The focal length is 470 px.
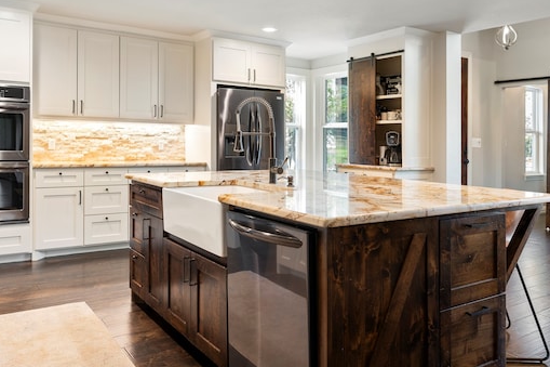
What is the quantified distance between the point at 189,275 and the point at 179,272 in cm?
14

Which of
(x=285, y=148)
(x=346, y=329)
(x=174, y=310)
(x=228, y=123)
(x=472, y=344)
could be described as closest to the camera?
(x=346, y=329)

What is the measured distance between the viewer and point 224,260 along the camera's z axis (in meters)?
2.10

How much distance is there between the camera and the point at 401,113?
17.7 feet

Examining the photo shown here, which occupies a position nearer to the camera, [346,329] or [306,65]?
[346,329]

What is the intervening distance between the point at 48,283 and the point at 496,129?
6304 mm

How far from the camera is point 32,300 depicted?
3299 mm

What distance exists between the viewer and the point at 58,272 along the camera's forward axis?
4.10m

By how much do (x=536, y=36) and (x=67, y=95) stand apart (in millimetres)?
6137

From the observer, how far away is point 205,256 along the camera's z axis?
226cm

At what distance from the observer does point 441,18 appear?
15.8ft

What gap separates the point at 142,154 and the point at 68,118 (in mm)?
1019

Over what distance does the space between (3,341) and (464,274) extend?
233 cm

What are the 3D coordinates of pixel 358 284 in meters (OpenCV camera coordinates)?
(0.28, 0.34, 1.59)

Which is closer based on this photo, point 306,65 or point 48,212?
point 48,212

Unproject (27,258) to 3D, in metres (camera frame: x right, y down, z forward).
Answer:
(-2.41, 0.72, 4.57)

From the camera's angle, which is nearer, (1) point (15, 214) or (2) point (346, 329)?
(2) point (346, 329)

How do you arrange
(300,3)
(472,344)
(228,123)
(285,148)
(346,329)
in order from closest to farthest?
(346,329) < (472,344) < (300,3) < (228,123) < (285,148)

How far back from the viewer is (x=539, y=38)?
639cm

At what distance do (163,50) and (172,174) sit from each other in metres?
2.70

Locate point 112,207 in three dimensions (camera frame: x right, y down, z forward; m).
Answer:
(-1.70, 0.25, 4.91)

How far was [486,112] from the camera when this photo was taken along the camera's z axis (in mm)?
6936

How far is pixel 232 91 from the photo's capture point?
5.45 metres
